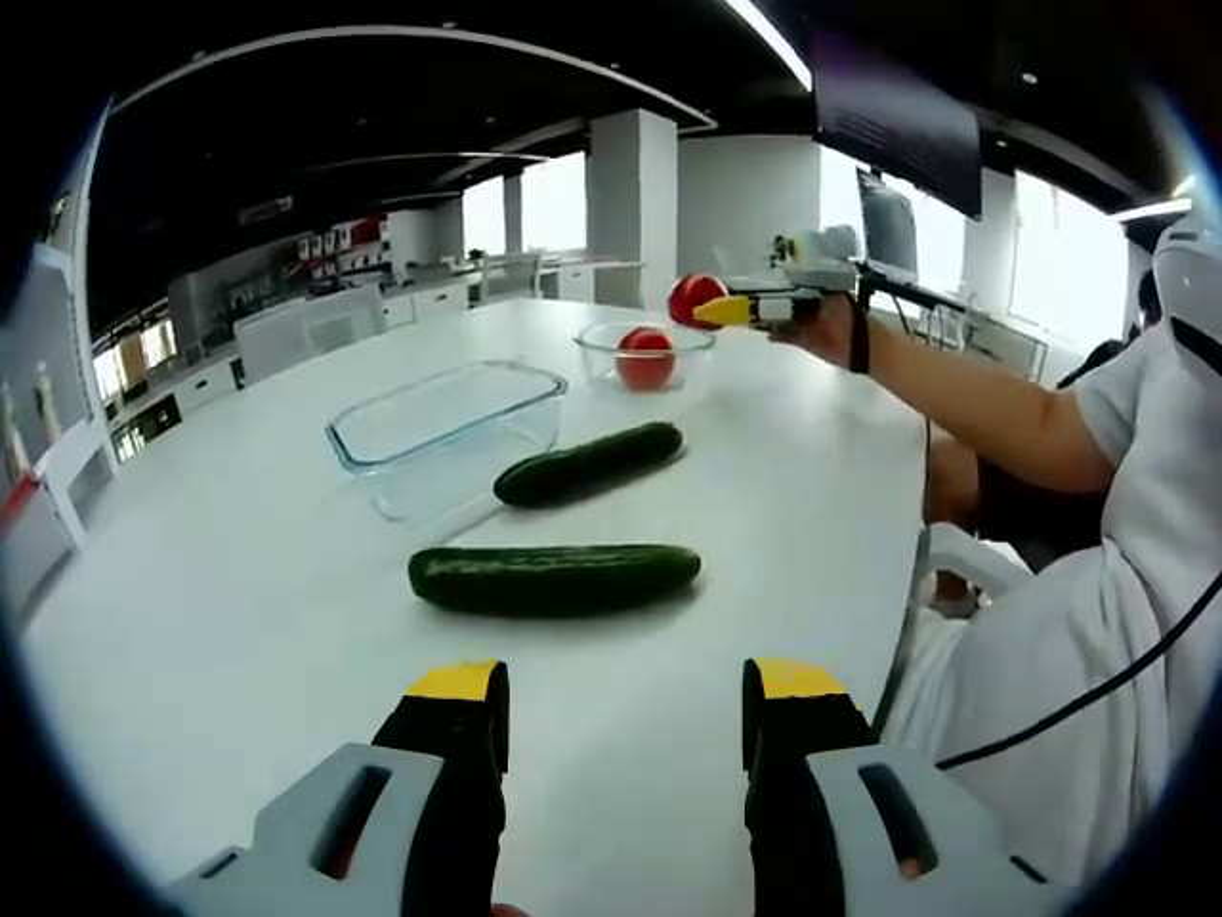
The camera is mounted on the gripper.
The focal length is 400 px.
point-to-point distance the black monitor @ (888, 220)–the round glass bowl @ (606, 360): 32.9 inches
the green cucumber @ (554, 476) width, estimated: 1.3 inches
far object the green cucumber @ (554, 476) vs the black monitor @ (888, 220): the black monitor
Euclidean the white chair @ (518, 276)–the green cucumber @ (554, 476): 109.4 inches
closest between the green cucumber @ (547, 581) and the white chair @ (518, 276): the green cucumber
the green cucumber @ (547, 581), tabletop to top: 1.3 inches
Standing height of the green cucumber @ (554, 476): 1.1 inches
